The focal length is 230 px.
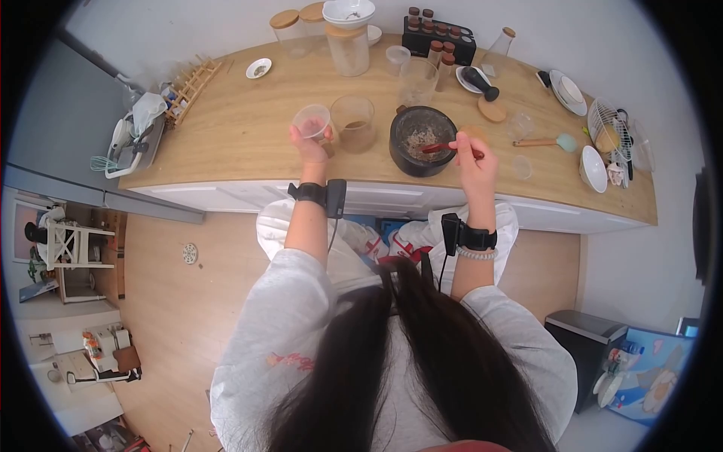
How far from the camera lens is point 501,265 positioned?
49.4cm

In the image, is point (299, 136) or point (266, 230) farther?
point (266, 230)

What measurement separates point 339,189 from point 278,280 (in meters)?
0.192

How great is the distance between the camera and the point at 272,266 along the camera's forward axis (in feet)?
1.157

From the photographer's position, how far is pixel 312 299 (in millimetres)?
325

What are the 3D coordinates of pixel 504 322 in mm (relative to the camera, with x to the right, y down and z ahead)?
(204, 130, 253)

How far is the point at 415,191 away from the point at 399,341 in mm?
451

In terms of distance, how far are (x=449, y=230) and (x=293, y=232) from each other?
264 mm

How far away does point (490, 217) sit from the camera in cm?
31.7

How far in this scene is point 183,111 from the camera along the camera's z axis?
568mm

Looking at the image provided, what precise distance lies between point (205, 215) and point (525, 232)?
209.6 centimetres

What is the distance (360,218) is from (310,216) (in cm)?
66.2

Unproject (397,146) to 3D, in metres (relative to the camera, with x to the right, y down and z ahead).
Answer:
(0.076, -0.152, 0.411)

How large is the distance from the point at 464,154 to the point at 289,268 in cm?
31.3

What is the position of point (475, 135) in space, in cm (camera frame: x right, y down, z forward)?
(28.9, -22.4, 48.1)

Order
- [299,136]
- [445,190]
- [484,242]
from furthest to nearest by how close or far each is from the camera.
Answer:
[445,190] → [299,136] → [484,242]

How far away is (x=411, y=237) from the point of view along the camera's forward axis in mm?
802

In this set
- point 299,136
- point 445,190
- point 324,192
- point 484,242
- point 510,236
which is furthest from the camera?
point 445,190

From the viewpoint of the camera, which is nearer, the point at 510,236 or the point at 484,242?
the point at 484,242

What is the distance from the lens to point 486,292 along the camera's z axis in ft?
1.100

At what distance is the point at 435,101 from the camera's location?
0.502 meters

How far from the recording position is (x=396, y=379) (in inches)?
8.15

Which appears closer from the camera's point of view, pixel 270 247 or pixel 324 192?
pixel 324 192
